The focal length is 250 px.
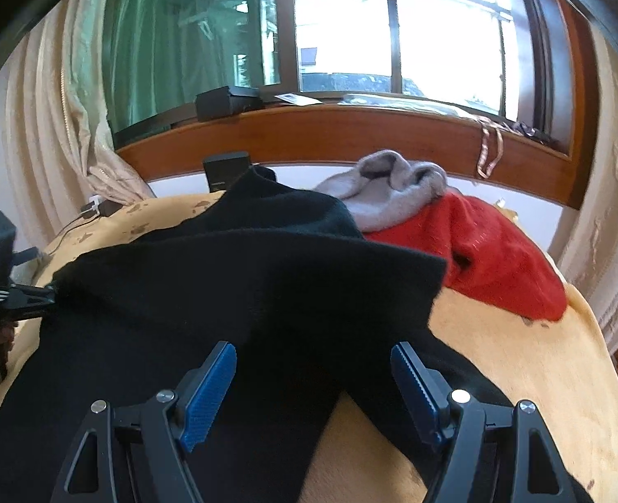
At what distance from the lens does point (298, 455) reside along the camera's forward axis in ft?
0.36

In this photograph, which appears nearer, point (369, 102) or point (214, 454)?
point (214, 454)

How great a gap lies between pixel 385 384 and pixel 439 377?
64 mm

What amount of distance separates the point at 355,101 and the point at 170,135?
402 mm

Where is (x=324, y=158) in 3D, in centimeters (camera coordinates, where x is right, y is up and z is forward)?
(2.8, 17.4, 45.4)

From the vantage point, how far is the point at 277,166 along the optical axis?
48.0 centimetres

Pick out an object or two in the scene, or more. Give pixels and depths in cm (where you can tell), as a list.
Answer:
- black sweater (235,275)
- red knit (486,250): 19.5 cm
- grey garment (387,193): 25.0 cm
- yellow paw-print blanket (527,370)
- wooden headboard (350,131): 41.5 cm

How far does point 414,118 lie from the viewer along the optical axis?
0.37m

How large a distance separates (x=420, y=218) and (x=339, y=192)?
0.345ft

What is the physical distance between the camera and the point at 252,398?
13.8 centimetres

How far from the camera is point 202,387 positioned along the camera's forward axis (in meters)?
0.07

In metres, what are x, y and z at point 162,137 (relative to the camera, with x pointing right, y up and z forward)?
(-0.337, 0.271, 0.475)

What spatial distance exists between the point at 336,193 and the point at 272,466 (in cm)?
26.8

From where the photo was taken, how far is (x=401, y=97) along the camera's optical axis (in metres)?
0.44

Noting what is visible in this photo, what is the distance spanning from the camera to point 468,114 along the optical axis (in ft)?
1.19

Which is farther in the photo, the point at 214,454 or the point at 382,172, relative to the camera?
the point at 382,172

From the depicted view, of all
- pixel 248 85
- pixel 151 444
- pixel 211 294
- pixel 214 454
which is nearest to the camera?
pixel 151 444

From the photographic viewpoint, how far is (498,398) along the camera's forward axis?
108mm
